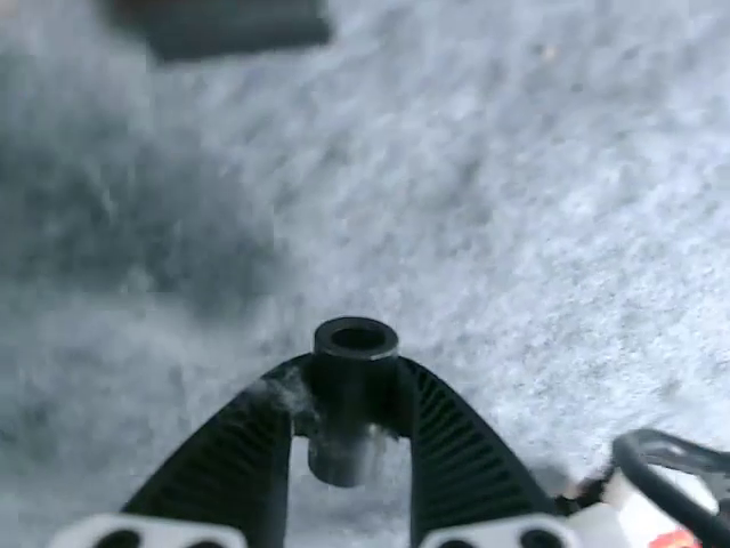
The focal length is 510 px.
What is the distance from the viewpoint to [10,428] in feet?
0.543

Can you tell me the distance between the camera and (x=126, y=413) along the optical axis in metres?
0.168

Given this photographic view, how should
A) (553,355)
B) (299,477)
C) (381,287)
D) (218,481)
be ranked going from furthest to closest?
(299,477) > (553,355) > (381,287) > (218,481)

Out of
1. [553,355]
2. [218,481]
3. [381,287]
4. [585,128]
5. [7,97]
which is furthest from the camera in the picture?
[553,355]

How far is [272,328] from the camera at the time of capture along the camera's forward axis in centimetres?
15.5

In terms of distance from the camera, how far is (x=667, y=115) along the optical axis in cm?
12.9

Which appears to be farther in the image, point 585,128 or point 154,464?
point 154,464

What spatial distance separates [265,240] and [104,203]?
0.127ft

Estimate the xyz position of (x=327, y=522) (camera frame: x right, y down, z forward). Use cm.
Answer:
(-2.2, 10.9, 22.7)

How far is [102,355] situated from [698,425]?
8.99 inches

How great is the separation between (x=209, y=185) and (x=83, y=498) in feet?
0.472

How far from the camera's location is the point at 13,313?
13.9 cm

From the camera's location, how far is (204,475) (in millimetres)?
86

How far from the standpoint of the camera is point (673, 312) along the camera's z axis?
0.173 metres

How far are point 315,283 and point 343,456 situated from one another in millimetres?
50

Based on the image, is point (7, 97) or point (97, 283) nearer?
point (7, 97)

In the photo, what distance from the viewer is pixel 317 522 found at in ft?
0.742

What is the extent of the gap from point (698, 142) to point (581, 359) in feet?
0.264

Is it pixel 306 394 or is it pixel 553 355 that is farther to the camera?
pixel 553 355

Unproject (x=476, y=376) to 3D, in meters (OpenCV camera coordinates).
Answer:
(0.034, 0.036, 0.180)

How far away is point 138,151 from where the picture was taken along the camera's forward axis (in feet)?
0.386

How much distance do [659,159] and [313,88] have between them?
0.301ft

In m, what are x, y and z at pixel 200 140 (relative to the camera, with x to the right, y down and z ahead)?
(-0.041, -0.031, 0.118)
